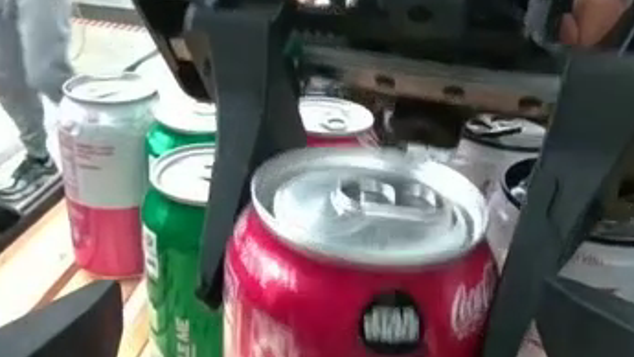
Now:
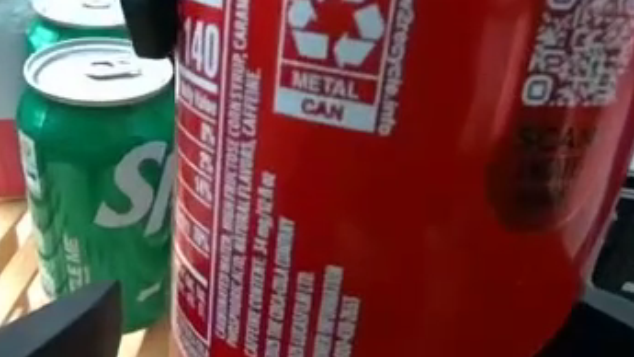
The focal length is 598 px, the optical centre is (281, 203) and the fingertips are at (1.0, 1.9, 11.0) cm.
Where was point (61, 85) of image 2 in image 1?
[179, 186]
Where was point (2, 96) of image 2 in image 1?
[123, 189]
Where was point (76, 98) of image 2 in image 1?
[193, 198]
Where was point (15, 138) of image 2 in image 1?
[134, 227]
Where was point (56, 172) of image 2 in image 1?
[171, 260]
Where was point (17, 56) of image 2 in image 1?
[138, 155]
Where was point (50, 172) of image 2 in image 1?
[167, 260]
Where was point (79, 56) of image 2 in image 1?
[195, 159]
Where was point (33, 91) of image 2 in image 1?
[157, 191]
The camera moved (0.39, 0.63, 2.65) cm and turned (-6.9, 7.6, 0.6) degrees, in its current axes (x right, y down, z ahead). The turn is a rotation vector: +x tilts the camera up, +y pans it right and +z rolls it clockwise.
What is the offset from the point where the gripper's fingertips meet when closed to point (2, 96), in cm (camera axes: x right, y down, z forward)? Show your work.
In image 1: (123, 189)
Lens distortion: small
Without the rotation = (123, 189) rotated by (6.9, -7.6, -0.6) degrees = (32, 116)
Shift in x = 32 − 2 = 30 px
Pixels from centre = 32 − 281 = -249 px
Depth = (focal length × move right − pixels from centre × move ahead) ÷ shift = (598 × 0.39 − (-249) × 2.65) ÷ 30 = (233.22 − (-659.85)) ÷ 30 = 893.07 ÷ 30 = 29.8 cm
Right of the camera = (x − centre x) × depth ÷ focal length = (2 − 281) × 29.8 ÷ 598 = -13.9 cm
Down from the camera = (y − centre y) × depth ÷ focal length = (96 − 203) × 29.8 ÷ 598 = -5.3 cm
From the fingertips = (right, down, depth) − fingertips = (-13.9, -5.3, 29.8) − (1.0, 1.9, 11.0) = (-14.9, -7.2, 18.8) cm
Between the fingers? no
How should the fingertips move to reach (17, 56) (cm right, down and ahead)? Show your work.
In image 1: (138, 155)
Lens distortion: small, but there's too little parallax to triangulate reliably
Depth ≈ 29.4 cm
Right of the camera = (x − centre x) × depth ÷ focal length = (17 − 281) × 29.4 ÷ 598 = -13.0 cm
Down from the camera = (y − centre y) × depth ÷ focal length = (56 − 203) × 29.4 ÷ 598 = -7.2 cm
From the fingertips = (right, down, depth) − fingertips = (-13.0, -7.2, 29.4) − (1.0, 1.9, 11.0) = (-14.0, -9.1, 18.4) cm
Between the fingers? no
